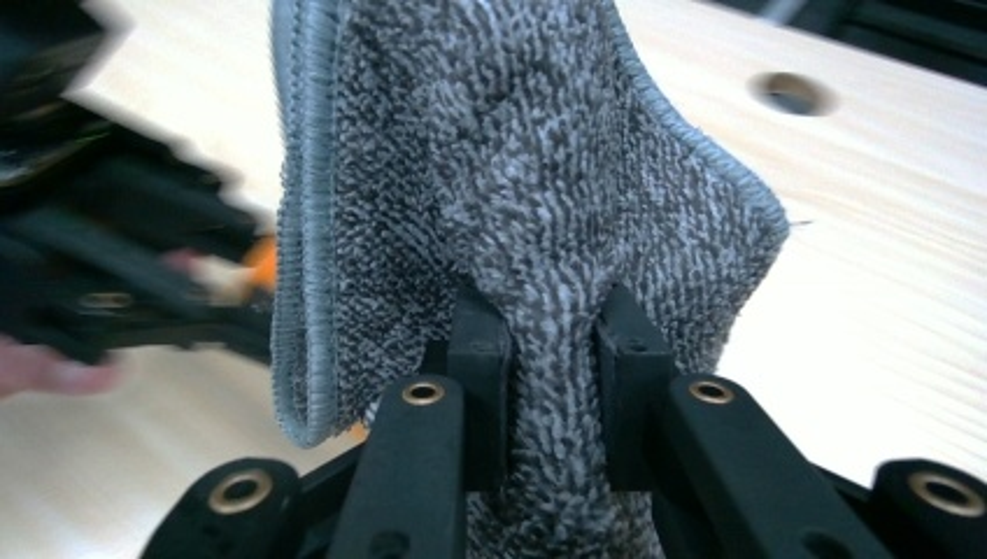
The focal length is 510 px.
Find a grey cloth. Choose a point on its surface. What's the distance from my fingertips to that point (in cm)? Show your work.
Where the fingertips would meet: at (532, 308), depth ≈ 11.2 cm
Grey cloth: at (499, 164), depth ≈ 8.1 cm
Ahead = object depth − fingertip depth = 8.1 − 11.2 = -3.1 cm
Right of the fingertips ≈ -0.8 cm
Down from the fingertips ≈ -2.5 cm
Total distance = √(ahead² + right² + down²) = √((-3.1)² + (-0.8)² + (-2.5)²) = 4.1 cm
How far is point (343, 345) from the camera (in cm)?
9.5
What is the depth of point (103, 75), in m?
0.352
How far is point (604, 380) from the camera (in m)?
0.079
